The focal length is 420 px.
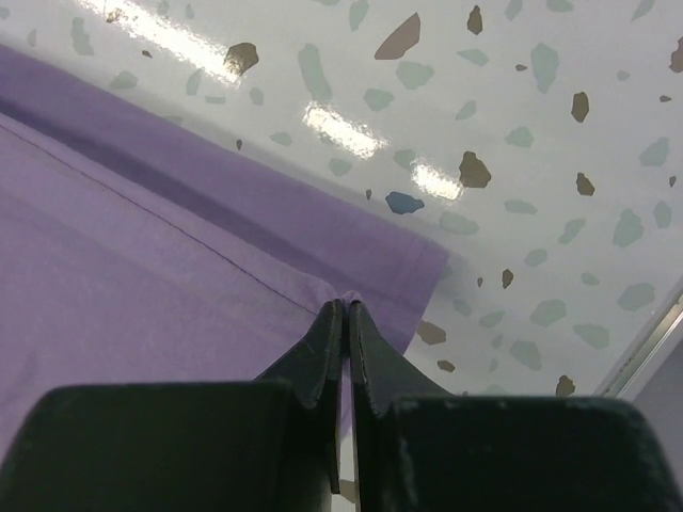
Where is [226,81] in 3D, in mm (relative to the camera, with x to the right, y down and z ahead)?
(-63, -93, 214)

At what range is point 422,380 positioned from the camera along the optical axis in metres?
0.08

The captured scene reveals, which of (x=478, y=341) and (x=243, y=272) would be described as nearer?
(x=243, y=272)

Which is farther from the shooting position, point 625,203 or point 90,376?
point 90,376

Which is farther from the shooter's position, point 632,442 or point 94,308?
point 94,308

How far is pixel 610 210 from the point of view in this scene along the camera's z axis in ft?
0.70

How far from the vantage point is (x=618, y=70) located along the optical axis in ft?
0.65

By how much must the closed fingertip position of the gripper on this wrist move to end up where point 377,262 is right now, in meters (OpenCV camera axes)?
(0.015, -0.018, 0.068)

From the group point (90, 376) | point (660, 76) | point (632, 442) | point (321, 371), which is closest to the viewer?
point (632, 442)

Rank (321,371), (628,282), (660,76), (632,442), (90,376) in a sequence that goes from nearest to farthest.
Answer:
(632,442), (321,371), (660,76), (628,282), (90,376)

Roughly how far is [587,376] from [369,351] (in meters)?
0.19

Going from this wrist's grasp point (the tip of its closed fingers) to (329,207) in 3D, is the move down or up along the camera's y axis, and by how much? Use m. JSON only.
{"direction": "up", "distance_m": 0.047}

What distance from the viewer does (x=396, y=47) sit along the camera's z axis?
20.5cm

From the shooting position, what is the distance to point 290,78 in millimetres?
211

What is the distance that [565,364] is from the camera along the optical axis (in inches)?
9.11

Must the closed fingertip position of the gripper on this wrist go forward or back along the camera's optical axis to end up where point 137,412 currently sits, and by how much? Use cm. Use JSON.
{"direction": "back", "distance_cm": 11.7}

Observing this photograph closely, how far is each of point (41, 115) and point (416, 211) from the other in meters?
0.20

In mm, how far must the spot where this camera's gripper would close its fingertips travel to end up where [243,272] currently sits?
81

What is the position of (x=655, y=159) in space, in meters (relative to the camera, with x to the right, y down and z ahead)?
(0.152, -0.051, 0.206)

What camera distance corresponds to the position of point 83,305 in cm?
23.1

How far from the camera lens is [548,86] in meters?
0.20

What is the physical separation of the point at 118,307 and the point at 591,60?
27.3cm

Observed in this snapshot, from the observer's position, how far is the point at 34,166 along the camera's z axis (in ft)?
0.70

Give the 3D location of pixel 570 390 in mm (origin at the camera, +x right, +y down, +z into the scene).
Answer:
(124, 72, 235)

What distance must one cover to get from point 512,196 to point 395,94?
0.260 ft

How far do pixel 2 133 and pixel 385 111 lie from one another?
0.20 m

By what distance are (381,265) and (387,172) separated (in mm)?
48
